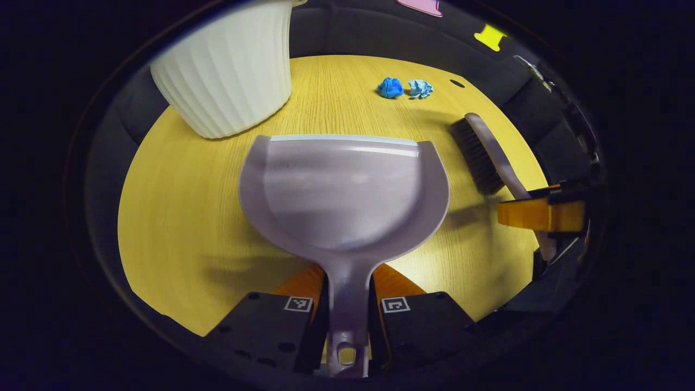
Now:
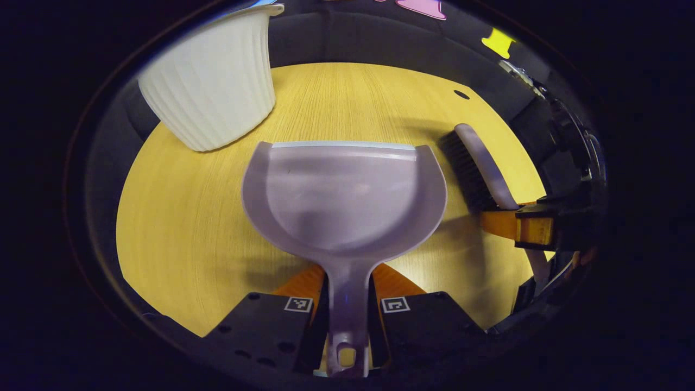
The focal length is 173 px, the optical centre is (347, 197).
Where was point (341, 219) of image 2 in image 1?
moved
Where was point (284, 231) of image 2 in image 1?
moved
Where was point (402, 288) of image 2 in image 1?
on the gripper
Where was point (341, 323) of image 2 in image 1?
on the gripper
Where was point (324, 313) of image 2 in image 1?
on the gripper
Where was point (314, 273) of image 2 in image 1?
on the gripper
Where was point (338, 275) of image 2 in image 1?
moved
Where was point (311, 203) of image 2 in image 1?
moved
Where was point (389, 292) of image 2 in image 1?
on the gripper
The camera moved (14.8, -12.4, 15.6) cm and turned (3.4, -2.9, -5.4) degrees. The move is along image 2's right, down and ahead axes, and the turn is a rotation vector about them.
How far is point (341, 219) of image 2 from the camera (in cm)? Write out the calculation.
Match in image 1: it moved, so can't triangulate
Estimated depth ≈ 14.8 cm
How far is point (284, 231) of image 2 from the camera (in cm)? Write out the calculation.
Match in image 1: it moved, so can't triangulate
Estimated depth ≈ 13.8 cm
